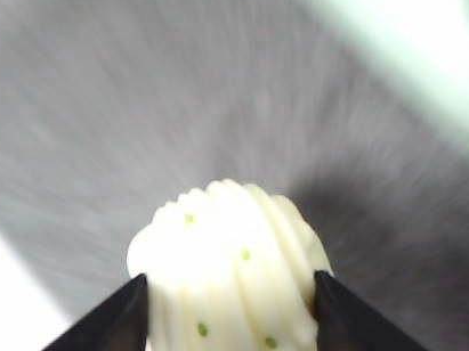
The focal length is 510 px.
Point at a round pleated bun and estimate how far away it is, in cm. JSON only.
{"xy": [226, 294], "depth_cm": 11.0}
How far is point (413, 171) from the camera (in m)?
0.187
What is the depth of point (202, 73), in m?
0.206
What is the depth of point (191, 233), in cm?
12.0
